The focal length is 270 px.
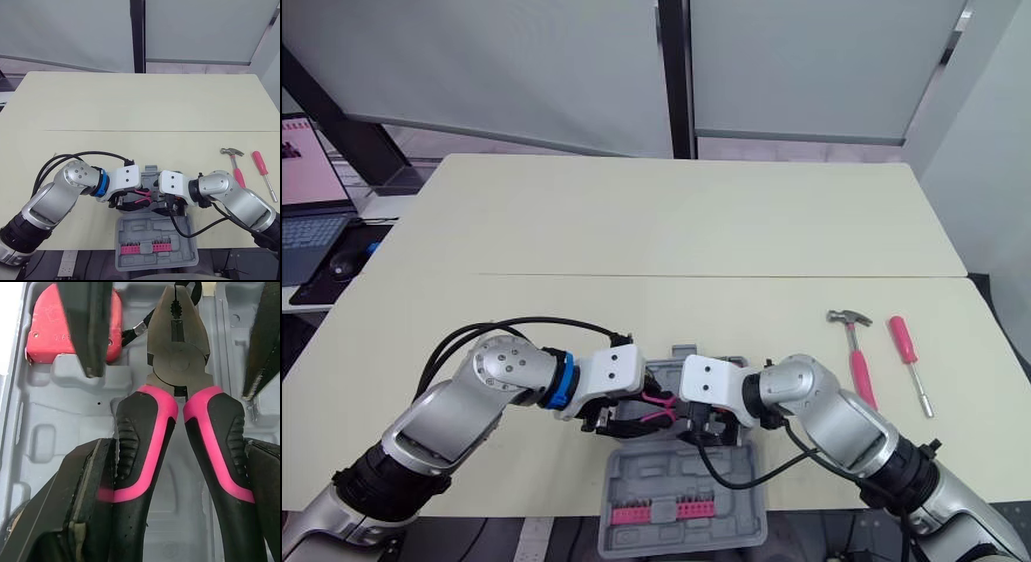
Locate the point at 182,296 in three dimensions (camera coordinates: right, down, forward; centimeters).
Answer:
(1.9, -5.6, 11.8)

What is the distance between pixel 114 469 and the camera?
0.314 ft

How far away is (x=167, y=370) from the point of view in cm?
10.3

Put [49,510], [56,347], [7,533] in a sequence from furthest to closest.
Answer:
[56,347] > [7,533] > [49,510]

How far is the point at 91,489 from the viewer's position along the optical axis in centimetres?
6.9

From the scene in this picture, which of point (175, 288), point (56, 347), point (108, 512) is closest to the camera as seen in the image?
point (108, 512)

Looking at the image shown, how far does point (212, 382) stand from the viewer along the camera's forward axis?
0.323 feet

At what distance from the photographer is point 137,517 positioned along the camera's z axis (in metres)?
0.076

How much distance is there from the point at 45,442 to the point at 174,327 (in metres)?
0.102

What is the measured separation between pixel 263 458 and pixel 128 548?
1.98 inches

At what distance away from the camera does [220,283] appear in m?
0.173

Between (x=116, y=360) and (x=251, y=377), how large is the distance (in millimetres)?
96

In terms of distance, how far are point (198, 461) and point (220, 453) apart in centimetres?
1.0

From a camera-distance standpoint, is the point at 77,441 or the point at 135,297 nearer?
the point at 77,441

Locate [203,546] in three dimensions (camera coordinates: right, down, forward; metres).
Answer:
(0.035, 0.068, 0.142)

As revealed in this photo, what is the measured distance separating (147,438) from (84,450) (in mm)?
21

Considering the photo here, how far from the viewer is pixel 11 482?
0.148m

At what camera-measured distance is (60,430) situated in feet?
0.536

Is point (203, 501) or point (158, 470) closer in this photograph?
point (158, 470)

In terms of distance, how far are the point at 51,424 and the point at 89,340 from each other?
0.271ft

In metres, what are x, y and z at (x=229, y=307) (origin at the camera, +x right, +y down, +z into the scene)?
(0.063, -0.081, 0.185)

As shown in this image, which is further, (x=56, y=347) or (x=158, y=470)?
(x=56, y=347)

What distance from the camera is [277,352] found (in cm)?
9.2
